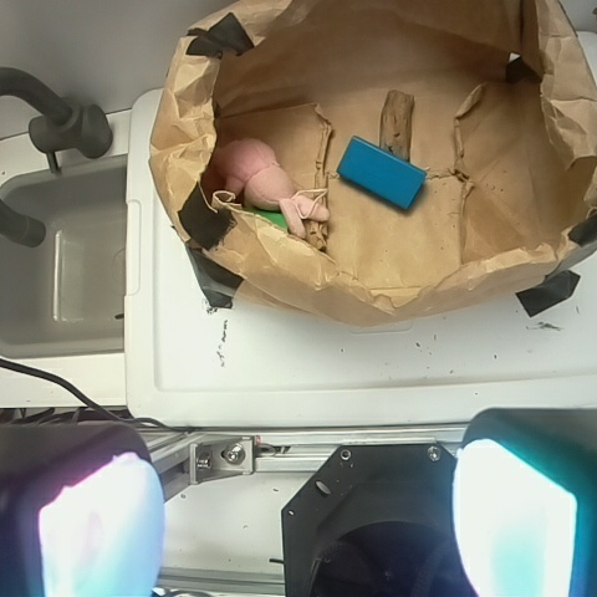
<question>How much is the width of the blue block @ 367,167? Reply in plain English.</question>
<answer>I'd estimate 29 millimeters.</answer>
<question>The blue block @ 367,167, length end to end? Reply in plain English.</question>
<answer>I'd say 61 millimeters.</answer>
<question>the depth at the brown paper bag @ 511,208? Reply in plain English.</question>
<answer>That's 294 millimeters.</answer>
